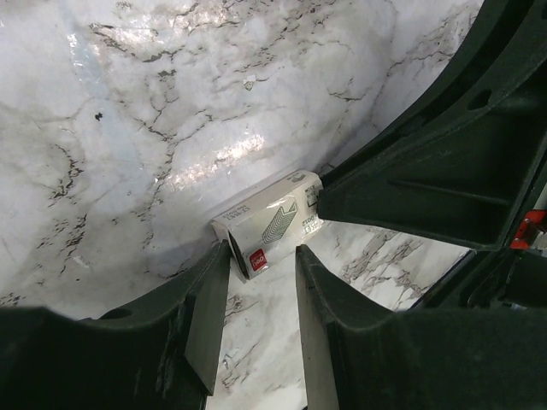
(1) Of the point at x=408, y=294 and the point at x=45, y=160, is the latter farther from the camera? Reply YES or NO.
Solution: NO
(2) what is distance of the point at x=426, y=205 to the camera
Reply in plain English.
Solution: Depth: 15.3 cm.
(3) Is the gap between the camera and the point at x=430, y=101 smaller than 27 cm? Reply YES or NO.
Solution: YES
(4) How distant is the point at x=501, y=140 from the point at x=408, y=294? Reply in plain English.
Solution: It's about 18.0 cm.
